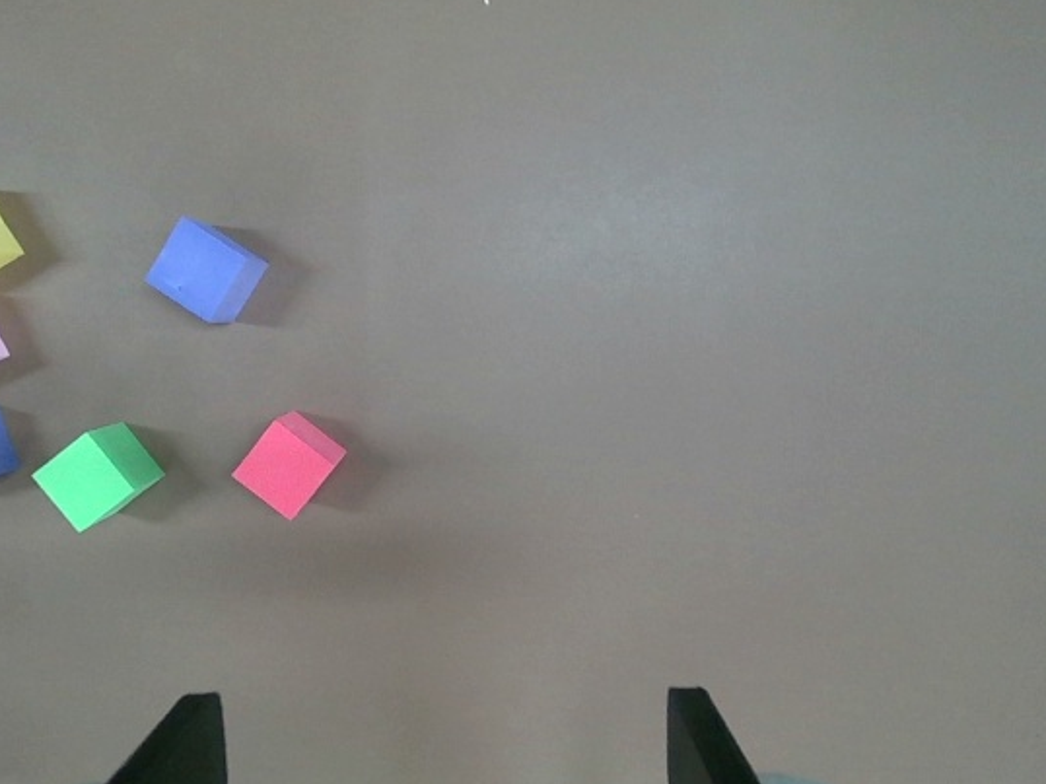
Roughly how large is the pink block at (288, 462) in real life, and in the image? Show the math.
Real size: about 7.2 cm
Edges: (262, 497), (316, 428)
Size in pixels = sqrt((316 - 262)^2 + (497 - 428)^2) = 88 px
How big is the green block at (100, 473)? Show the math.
Real size: about 8.0 cm
Edges: (58, 506), (139, 443)
Size in pixels = sqrt((139 - 58)^2 + (506 - 443)^2) = 103 px
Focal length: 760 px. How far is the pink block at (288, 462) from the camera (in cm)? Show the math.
Depth = focal length * real size / size in pixels = 760 * 7.2 / 88 = 62.2 cm
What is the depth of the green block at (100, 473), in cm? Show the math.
Depth = focal length * real size / size in pixels = 760 * 8.0 / 103 = 59.0 cm
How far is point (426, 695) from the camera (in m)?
0.70
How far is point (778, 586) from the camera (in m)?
0.69
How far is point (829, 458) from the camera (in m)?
0.67
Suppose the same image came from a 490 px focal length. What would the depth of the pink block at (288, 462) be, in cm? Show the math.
Depth = focal length * real size / size in pixels = 490 * 7.2 / 88 = 40.1 cm
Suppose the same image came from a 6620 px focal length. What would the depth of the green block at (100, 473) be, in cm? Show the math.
Depth = focal length * real size / size in pixels = 6620 * 8.0 / 103 = 514.2 cm
